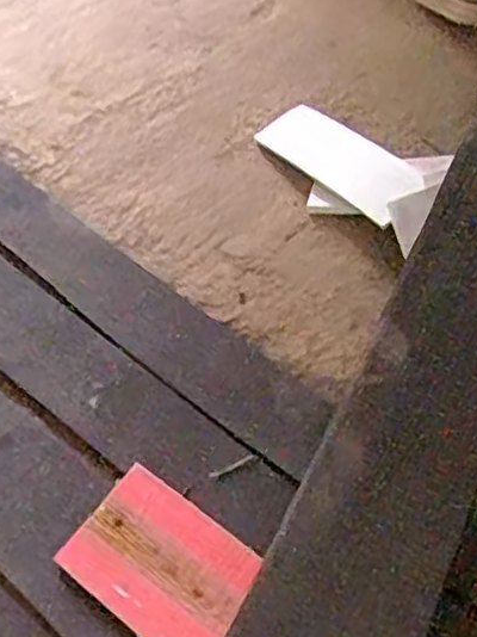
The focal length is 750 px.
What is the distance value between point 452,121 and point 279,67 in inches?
12.41

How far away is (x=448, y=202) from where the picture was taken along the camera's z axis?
860 millimetres

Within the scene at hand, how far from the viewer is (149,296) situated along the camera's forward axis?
0.986 metres

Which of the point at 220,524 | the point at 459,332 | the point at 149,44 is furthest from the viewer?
the point at 149,44

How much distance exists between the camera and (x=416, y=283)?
87.2cm

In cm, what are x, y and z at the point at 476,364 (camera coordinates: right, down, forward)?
(27.3, 5.3, 84.0)

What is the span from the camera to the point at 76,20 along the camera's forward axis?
53.53 inches

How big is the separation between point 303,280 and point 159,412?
25.3 centimetres

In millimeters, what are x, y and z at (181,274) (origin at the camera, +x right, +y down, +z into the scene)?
(-74, -57, 1002)

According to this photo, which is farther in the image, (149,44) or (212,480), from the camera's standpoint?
(149,44)

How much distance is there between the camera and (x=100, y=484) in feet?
2.723

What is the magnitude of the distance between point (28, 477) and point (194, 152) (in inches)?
21.18

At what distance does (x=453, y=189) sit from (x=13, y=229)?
0.592m

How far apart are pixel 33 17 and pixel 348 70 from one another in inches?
22.84

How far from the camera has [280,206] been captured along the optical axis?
40.92 inches

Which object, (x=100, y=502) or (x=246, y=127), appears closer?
(x=100, y=502)

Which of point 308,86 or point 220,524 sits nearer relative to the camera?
point 220,524

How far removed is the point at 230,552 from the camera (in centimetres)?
74.6

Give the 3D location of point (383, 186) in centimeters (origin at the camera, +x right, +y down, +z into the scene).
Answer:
(19.2, -17.4, 98.1)

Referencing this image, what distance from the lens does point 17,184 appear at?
3.622 feet

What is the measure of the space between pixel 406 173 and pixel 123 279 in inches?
15.63

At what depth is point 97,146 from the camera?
1153mm

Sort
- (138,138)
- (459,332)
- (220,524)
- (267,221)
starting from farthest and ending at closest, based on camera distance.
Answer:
(138,138)
(267,221)
(459,332)
(220,524)
